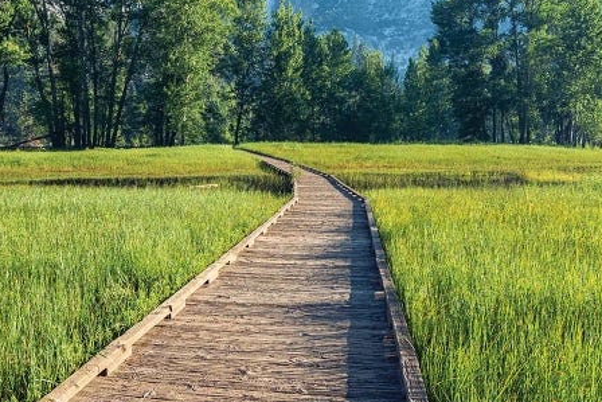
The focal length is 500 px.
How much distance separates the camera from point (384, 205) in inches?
543

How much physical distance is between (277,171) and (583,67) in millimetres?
41838

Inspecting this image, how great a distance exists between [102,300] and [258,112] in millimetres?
62339

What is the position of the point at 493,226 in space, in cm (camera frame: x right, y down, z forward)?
(373, 46, 1011)

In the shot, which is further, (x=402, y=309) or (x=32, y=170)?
(x=32, y=170)

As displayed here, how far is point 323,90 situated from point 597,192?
54.0 metres

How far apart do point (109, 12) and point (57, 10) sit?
6.97m

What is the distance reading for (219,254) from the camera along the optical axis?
27.9 ft

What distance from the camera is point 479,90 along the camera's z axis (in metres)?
56.9

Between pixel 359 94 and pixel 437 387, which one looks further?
pixel 359 94

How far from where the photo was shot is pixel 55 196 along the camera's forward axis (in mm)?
15597

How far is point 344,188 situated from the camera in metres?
19.1

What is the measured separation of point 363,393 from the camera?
392 centimetres

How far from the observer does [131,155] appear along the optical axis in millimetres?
34333

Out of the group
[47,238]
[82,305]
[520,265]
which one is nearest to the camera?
[82,305]

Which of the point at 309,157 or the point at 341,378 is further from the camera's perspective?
the point at 309,157

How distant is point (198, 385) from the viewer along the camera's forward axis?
12.8ft

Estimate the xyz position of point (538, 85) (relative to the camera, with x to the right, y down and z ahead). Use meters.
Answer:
(26.06, -12.96, 56.26)

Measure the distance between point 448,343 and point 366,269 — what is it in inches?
128

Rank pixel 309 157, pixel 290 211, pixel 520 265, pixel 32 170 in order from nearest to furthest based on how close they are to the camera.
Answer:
pixel 520 265 → pixel 290 211 → pixel 32 170 → pixel 309 157

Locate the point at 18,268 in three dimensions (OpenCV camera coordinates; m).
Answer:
(-4.02, 0.95, 6.83)

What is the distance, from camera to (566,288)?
607 centimetres

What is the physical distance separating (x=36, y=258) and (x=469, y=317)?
231 inches
